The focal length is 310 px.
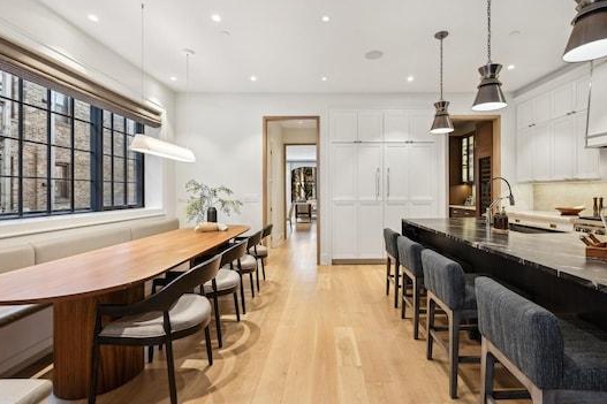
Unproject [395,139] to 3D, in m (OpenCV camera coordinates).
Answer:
(1.53, -1.02, 5.03)

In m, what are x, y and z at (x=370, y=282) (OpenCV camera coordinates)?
(0.90, 1.07, 4.10)

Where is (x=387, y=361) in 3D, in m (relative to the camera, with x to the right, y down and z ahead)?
(0.60, 1.14, 2.20)

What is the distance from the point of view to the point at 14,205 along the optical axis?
2.99m

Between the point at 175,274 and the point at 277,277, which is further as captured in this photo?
the point at 277,277

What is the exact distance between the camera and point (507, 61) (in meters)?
3.74

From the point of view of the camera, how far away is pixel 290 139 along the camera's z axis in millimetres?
8116

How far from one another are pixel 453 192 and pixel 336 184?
340cm

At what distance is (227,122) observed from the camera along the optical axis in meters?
5.24

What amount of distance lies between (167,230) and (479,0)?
454 cm

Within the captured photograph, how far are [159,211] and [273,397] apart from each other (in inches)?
148

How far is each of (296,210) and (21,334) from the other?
34.6 feet

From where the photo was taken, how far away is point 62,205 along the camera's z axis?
3.52 metres

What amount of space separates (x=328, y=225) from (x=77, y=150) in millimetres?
3430

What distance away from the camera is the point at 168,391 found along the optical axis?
6.46 ft

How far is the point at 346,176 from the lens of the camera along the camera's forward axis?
511 centimetres

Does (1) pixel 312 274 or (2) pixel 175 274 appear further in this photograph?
(1) pixel 312 274

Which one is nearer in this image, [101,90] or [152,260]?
[152,260]

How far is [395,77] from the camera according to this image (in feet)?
14.3

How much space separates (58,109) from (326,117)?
11.2ft

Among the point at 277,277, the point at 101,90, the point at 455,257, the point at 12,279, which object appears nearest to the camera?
the point at 12,279

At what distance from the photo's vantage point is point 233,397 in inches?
73.8

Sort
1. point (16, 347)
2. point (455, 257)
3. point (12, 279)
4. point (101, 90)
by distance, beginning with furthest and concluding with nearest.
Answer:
1. point (101, 90)
2. point (455, 257)
3. point (16, 347)
4. point (12, 279)
